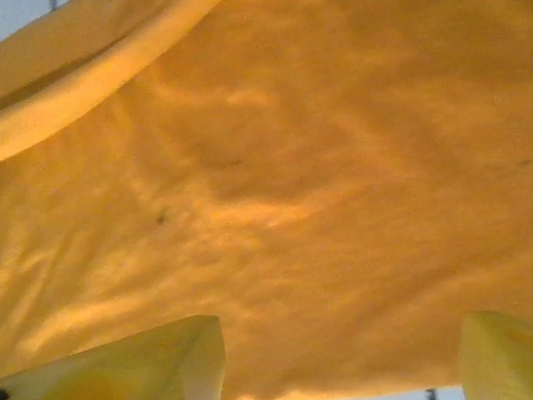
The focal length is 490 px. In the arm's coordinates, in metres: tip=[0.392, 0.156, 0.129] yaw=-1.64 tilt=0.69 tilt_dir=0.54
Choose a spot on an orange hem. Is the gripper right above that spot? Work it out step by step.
Orange hem: pixel (349, 393)
Where the gripper would land: (463, 264)
Error right in the picture ≈ -0.052 m
Error up in the picture ≈ -0.058 m
Picture right, in the arm's axes = (cos(yaw), sin(yaw)) = (cos(-1.64), sin(-1.64)) = (-0.069, -0.998)
Picture up, in the arm's axes = (-sin(yaw), cos(yaw)) = (0.998, -0.069)
Move = error right * picture right + error up * picture up = -0.052 * (-0.069, -0.998) + (-0.058) * (0.998, -0.069) = (-0.054, 0.056) m
Goal = tip + move = (0.392, 0.156) + (-0.054, 0.056) = (0.338, 0.212) m
Length of the move = sqrt((-0.054)^2 + 0.056^2) = 0.078 m
Lined up (within 0.02 m)? 0.078 >= 0.02, so no
